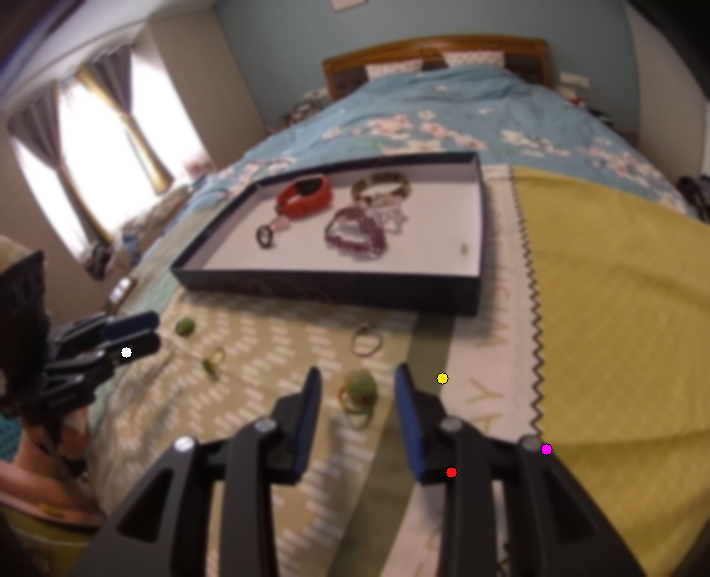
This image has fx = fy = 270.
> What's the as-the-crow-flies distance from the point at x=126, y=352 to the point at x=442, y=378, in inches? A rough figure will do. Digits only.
8
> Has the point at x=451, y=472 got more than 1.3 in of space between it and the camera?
Yes
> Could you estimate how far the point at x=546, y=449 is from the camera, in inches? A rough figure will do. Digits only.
2
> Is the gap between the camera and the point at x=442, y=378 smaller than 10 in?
Yes
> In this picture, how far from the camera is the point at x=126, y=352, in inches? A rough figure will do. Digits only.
5
